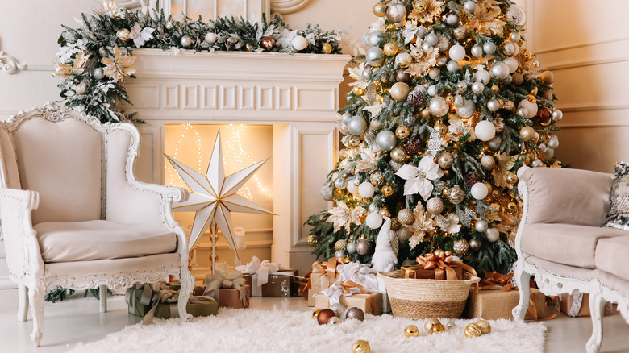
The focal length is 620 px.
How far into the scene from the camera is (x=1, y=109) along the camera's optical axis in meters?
3.98

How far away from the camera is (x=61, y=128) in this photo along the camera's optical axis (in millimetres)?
3367

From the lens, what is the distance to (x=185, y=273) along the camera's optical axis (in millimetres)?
3092

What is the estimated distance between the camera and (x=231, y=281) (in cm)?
349

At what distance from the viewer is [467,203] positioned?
3.53m

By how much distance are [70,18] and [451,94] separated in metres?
2.51

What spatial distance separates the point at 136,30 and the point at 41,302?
6.12 feet

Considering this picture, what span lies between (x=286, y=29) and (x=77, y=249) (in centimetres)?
210

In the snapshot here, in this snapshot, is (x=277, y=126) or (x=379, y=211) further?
(x=277, y=126)

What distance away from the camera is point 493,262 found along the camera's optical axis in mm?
3547

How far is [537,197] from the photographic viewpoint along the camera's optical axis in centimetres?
300

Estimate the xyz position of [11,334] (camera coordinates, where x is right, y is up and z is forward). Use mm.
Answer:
(-1434, -746, 2934)

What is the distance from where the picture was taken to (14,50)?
13.2ft

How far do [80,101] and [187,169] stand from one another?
2.53ft

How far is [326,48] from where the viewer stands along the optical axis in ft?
13.6

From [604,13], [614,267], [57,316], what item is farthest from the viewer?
[604,13]

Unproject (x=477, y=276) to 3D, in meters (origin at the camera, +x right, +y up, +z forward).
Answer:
(0.94, -0.57, 3.55)

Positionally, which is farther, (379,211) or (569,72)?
(569,72)

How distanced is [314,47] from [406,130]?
995mm

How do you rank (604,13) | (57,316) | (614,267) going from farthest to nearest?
1. (604,13)
2. (57,316)
3. (614,267)

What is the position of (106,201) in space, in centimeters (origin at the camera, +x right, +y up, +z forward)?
(-115, -14, 344)

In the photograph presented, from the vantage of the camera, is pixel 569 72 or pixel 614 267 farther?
pixel 569 72

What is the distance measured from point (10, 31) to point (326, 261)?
2520 mm
